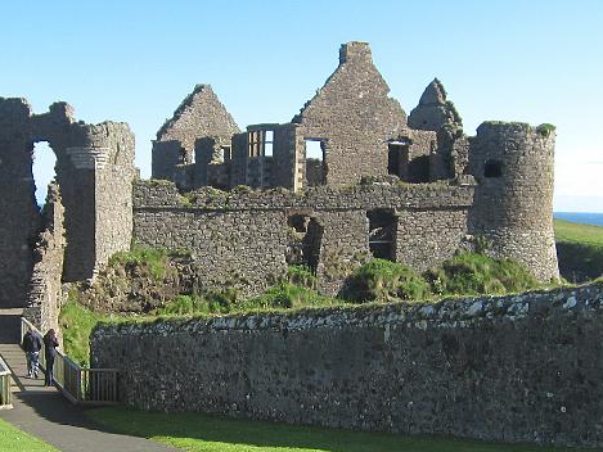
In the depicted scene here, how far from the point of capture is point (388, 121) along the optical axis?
41866mm

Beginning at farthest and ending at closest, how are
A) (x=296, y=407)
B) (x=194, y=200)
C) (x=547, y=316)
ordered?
(x=194, y=200), (x=296, y=407), (x=547, y=316)

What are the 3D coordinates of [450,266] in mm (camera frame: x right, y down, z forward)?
(5816, 1607, 39882)

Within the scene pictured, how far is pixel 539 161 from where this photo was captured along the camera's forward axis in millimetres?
41050

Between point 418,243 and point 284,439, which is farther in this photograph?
point 418,243

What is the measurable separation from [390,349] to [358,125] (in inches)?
974

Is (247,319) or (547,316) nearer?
(547,316)

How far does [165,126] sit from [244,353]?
81.3 feet

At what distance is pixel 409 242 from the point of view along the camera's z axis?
39.9 meters

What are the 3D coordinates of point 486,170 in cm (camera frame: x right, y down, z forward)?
(738, -221, 4120)

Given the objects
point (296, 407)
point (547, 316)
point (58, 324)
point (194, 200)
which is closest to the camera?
point (547, 316)

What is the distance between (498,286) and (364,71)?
1030 cm

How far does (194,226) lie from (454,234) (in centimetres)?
1065

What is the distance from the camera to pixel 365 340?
1791 centimetres

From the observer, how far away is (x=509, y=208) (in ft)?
134

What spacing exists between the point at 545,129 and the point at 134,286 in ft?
58.2

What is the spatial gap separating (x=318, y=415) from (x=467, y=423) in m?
3.80

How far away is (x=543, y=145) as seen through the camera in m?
41.1

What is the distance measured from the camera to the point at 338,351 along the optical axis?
18474 mm

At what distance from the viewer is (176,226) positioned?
36427 mm

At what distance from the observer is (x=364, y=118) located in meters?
41.4

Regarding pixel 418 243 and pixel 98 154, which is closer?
pixel 98 154

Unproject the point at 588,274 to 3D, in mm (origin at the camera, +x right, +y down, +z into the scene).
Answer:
(14666, 2518, 52735)
